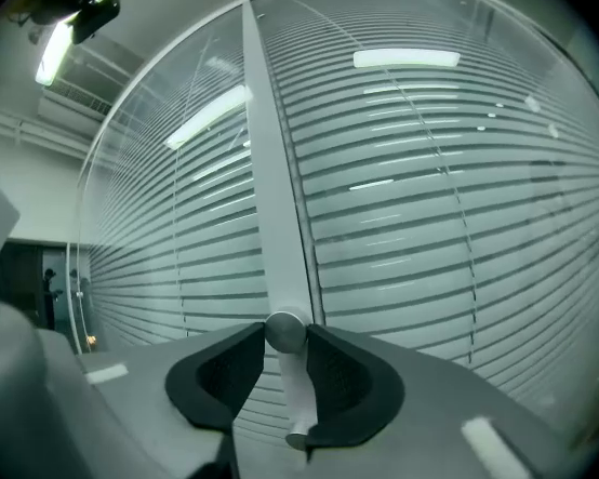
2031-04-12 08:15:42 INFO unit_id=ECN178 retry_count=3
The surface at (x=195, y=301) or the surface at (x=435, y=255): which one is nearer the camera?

the surface at (x=435, y=255)

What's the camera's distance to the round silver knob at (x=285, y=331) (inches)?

4.1 inches

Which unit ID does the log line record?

ECN178

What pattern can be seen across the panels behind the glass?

There is a pattern of horizontal stripes made by slats.

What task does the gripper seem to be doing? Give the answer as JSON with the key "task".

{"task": "gripping or reaching for a round knob or handle on a glass door or cabinet"}

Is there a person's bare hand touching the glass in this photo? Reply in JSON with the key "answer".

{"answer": "no"}

